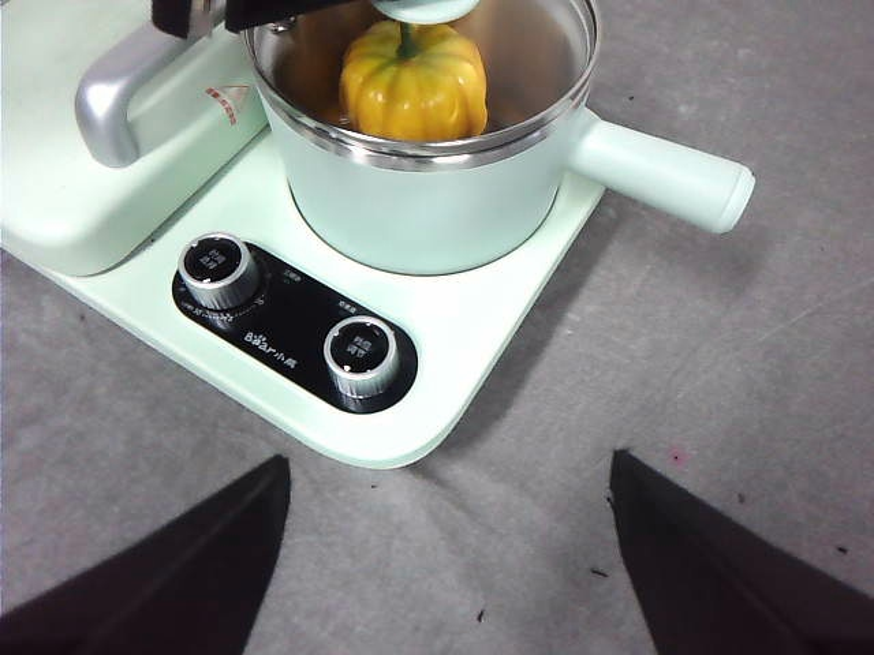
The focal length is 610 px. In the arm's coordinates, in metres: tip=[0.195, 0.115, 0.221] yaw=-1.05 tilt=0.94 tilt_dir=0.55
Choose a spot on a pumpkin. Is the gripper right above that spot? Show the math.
Pumpkin: at (411, 79)
Going straight down, the gripper lands at: (458, 615)
Gap right in the image: about -0.023 m
Gap up in the image: about 0.232 m
Image right, in the arm's axes = (cos(yaw), sin(yaw)) = (cos(-1.05), sin(-1.05)) = (0.498, -0.867)
Image up, in the arm's axes = (-sin(yaw), cos(yaw)) = (0.867, 0.498)
Move = gap right * image right + gap up * image up = -0.023 * (0.498, -0.867) + 0.232 * (0.867, 0.498) = (0.190, 0.135) m
Goal = tip + move = (0.195, 0.115) + (0.190, 0.135) = (0.385, 0.250) m
Length of the move = sqrt(0.190^2 + 0.135^2) = 0.233 m
Lined up (within 0.02 m)? 0.233 >= 0.02, so no
